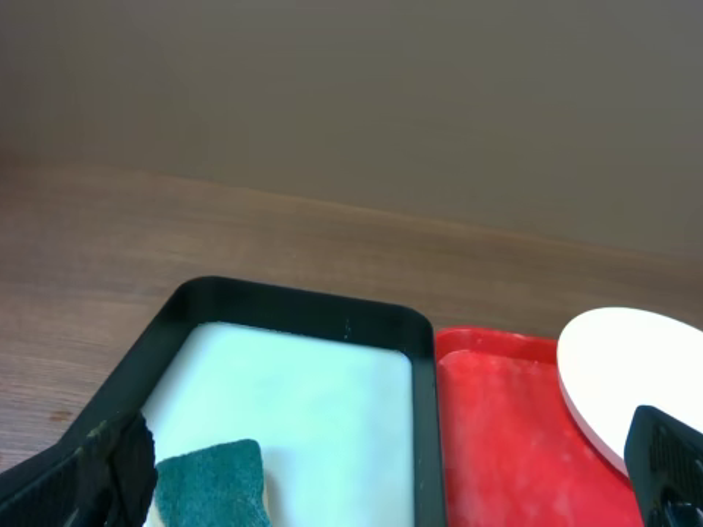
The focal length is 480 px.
Question: how far is the white plate seen at x=683, y=384 in front of gripper along the direction its pointing
Use a full sentence.
Answer: To be level with the white plate seen at x=683, y=384, the gripper must still advance 23.5 cm.

Question: Ignoring left-right and up-down, how far ahead of the fingers along the tool axis is the red tray seen at x=498, y=425? Use a full sentence.
Answer: The fingertips would come level with the red tray seen at x=498, y=425 after a forward move of 17.5 cm.

Question: How far do the fingertips need to slide left or right to match up with the white plate seen at x=683, y=384? Use a full sentence.
Answer: To line the gripper up with the white plate seen at x=683, y=384, it needs to move 24.1 cm right.

Question: What is the lateral distance, with direction, from the gripper tips to the red tray seen at x=498, y=425? Use a full sentence.
Answer: Lining my fingers up with the red tray seen at x=498, y=425 takes a sideways move of 7.5 cm right.

